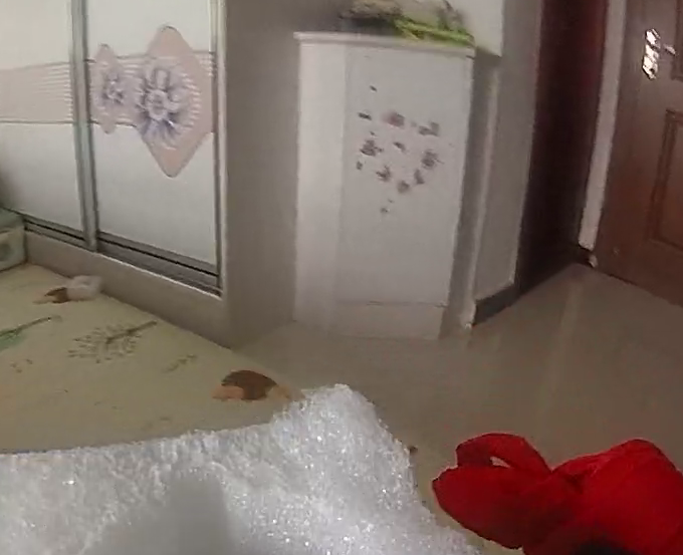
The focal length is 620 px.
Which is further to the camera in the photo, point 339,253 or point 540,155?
point 540,155

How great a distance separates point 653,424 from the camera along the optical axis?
4.399ft

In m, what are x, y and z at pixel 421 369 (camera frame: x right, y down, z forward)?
(0.189, 0.212, 1.442)

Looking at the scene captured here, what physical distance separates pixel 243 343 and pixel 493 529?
53.91 inches

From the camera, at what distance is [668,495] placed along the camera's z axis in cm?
12.8

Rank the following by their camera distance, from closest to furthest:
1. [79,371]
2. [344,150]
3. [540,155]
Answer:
[79,371] → [344,150] → [540,155]

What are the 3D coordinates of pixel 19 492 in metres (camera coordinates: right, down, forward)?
(-0.060, 0.038, 0.099)

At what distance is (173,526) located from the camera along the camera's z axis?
0.345 ft

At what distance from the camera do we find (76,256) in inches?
69.75

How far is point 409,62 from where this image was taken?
4.364ft

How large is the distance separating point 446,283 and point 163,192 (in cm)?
73.9

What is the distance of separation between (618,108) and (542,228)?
67.0 centimetres

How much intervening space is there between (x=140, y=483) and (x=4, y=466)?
0.098ft

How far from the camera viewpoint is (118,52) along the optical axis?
4.898ft

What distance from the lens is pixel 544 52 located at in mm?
1692

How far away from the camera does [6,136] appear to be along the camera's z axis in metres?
1.916

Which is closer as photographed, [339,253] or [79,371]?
[79,371]

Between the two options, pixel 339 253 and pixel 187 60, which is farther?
pixel 339 253

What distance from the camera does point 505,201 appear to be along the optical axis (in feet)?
5.562

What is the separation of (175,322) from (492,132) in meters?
0.943

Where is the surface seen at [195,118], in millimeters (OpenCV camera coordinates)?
(-321, -381, 1388)

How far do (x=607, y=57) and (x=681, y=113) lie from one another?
34.4 centimetres

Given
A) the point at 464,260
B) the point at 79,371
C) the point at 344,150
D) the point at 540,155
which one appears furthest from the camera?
the point at 540,155
